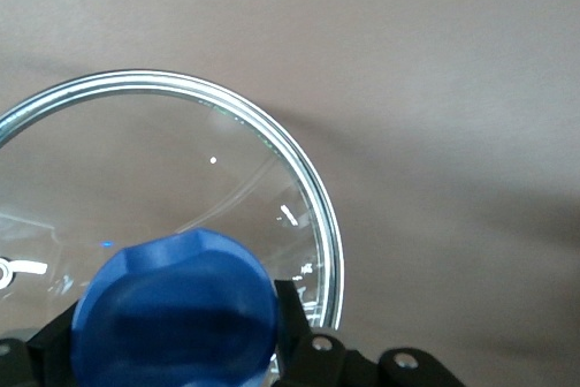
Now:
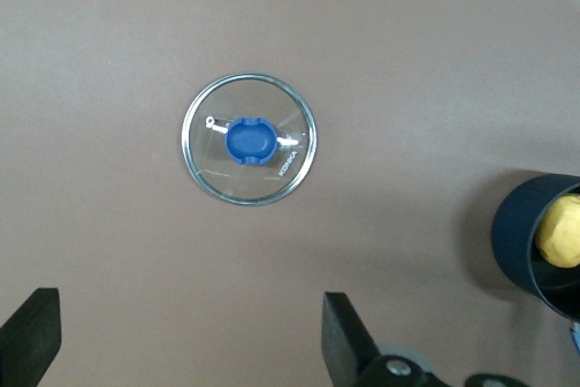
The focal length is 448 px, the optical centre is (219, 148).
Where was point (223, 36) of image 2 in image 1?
out of view
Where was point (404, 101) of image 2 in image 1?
[516, 73]
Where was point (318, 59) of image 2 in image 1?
out of view
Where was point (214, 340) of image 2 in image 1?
out of view
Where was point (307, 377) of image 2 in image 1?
out of view
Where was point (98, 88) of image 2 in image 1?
out of view
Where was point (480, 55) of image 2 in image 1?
out of view
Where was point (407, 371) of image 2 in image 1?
on the gripper
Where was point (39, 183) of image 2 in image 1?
out of view
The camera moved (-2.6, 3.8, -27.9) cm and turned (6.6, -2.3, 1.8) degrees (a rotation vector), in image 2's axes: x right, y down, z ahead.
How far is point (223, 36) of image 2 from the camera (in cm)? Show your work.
Match in image 1: out of view, so can't triangulate
Depth ≈ 57.9 cm
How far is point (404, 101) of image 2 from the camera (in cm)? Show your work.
Match in image 1: (516, 73)
Lens distortion: small
Without the rotation = (516, 73) rotated by (-6.6, 2.3, -1.8) degrees = (536, 114)
Shift in x = 536 - 404 = 132 px
Pixels from centre = 536 - 219 = 317 px
Depth = (focal length * move right - pixels from centre * move ahead) / shift = (448 * (-2.6) - 317 * (-27.9)) / 132 = (-1164.8 - (-8844.3)) / 132 = 7679.5 / 132 = 58.2 cm
